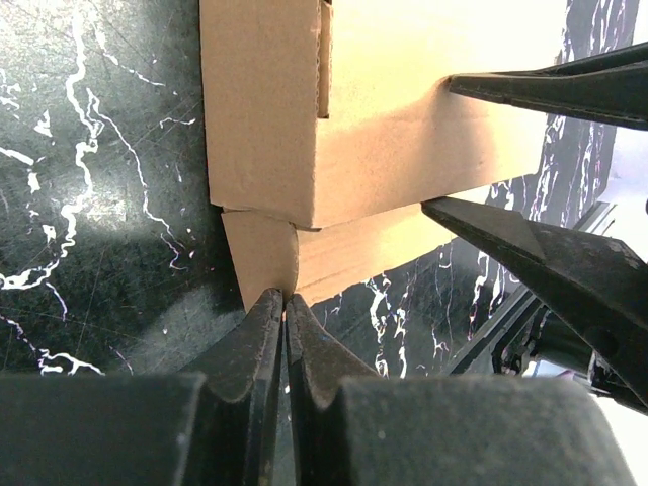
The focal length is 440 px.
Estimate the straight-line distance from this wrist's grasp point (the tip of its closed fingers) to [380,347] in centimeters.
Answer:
13.9

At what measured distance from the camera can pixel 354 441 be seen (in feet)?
0.10

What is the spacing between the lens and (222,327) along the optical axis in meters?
0.17

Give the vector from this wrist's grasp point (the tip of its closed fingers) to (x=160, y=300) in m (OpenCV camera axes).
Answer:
(-0.044, 0.001, 0.002)

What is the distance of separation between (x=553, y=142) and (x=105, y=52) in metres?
0.41

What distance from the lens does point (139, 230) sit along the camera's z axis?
5.46 inches

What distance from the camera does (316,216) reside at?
125 mm

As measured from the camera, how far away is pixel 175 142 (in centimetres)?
14.2

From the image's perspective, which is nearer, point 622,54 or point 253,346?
point 253,346

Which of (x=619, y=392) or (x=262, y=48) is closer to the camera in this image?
(x=262, y=48)

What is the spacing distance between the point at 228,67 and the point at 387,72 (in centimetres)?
4.9

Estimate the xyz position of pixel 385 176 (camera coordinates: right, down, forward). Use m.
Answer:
(0.020, -0.022, 0.146)

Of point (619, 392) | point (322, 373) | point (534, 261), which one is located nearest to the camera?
point (322, 373)

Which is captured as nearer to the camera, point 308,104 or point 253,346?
point 253,346

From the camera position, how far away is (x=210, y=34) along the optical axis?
0.447ft

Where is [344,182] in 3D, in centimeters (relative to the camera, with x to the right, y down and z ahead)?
(0.6, -1.8, 13.1)

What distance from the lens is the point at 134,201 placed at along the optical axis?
0.444ft

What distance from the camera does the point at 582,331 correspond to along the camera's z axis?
0.445 feet

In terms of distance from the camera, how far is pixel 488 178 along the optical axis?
20.5 centimetres

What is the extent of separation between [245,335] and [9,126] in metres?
0.08

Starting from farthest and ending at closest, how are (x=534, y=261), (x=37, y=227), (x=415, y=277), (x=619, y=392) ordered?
(x=619, y=392), (x=415, y=277), (x=534, y=261), (x=37, y=227)

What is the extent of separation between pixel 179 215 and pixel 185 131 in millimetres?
29

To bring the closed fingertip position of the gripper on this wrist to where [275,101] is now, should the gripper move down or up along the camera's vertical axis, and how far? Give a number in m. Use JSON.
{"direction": "up", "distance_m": 0.059}

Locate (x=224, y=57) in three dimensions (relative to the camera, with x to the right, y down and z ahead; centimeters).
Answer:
(-3.1, -5.8, 13.4)

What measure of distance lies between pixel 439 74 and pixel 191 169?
0.09 metres

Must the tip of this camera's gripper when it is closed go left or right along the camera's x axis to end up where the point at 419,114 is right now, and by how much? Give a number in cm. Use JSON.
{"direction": "right", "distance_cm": 4.7}

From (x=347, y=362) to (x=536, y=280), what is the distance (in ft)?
0.29
